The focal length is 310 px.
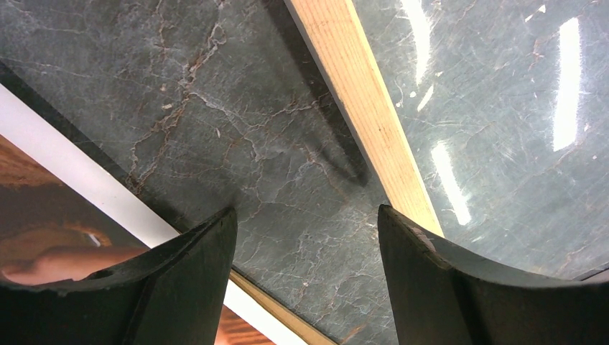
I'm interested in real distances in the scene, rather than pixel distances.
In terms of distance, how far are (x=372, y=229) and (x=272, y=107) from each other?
0.089 meters

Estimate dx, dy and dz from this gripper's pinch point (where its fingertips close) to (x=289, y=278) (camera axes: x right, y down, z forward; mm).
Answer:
(-10, 43, 32)

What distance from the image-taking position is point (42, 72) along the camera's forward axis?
10.8 cm

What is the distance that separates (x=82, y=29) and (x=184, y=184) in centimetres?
6.8

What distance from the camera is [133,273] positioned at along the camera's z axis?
0.239ft

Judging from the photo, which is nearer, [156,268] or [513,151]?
[156,268]

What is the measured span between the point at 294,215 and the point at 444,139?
8.3 centimetres

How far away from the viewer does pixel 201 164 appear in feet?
0.446

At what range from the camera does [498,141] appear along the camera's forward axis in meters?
0.156

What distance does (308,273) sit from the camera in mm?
181

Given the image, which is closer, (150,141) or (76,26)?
(76,26)

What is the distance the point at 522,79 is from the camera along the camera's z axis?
14.1 cm

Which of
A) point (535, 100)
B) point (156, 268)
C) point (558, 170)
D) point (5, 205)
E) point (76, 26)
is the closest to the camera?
point (156, 268)

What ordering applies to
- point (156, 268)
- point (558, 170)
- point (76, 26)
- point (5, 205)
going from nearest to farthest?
1. point (156, 268)
2. point (76, 26)
3. point (5, 205)
4. point (558, 170)

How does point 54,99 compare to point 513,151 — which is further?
point 513,151

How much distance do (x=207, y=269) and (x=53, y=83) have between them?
8.7 centimetres

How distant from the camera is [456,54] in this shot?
0.427 feet

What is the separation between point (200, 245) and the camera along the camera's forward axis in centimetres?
9.8

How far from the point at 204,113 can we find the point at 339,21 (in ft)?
0.208

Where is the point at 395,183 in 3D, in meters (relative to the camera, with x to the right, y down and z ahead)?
(0.037, 0.004, 0.133)

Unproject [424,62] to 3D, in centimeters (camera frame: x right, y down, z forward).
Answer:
(4.8, -4.7, 12.9)

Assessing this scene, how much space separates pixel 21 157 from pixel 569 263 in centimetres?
32.1

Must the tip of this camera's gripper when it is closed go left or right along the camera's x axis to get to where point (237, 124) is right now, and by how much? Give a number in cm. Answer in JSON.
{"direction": "left", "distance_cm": 2.8}

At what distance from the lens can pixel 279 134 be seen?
135mm

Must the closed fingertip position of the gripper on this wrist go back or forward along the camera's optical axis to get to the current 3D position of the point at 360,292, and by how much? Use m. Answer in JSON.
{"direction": "forward", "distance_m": 0.049}

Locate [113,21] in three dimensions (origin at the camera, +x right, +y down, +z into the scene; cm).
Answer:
(-6.7, -5.2, 10.4)

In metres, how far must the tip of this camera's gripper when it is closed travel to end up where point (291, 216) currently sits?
0.012
